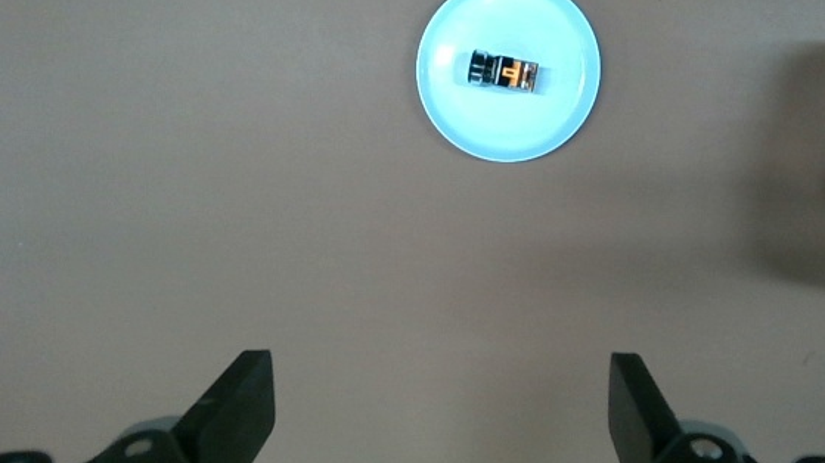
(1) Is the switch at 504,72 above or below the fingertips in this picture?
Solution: Above
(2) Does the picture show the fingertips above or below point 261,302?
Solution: Below
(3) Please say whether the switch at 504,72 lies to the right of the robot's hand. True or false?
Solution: True
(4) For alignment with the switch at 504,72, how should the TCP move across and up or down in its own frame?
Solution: Right: 3.6 centimeters, up: 12.0 centimeters
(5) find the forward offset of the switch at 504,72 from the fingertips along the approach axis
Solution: 40.8 centimeters
